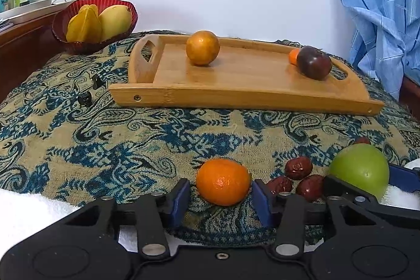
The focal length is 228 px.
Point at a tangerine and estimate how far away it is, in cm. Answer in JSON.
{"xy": [223, 181], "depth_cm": 14.8}
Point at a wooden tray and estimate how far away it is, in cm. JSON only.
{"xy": [253, 79], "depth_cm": 32.2}
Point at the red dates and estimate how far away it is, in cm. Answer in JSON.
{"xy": [298, 167], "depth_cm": 18.5}
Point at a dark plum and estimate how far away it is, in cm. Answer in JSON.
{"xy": [314, 63], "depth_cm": 34.3}
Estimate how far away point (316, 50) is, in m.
0.348
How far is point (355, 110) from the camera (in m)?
0.286
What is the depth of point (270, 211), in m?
0.099
